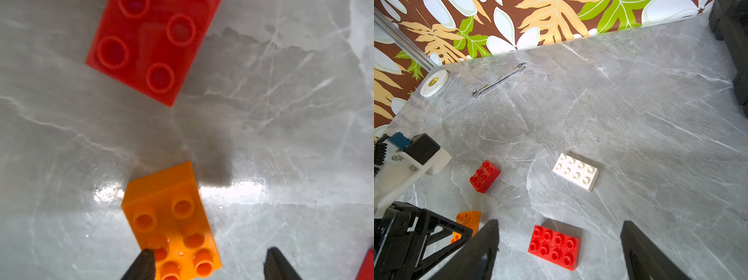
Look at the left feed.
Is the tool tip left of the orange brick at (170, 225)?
no
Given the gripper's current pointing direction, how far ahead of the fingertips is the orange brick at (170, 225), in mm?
9
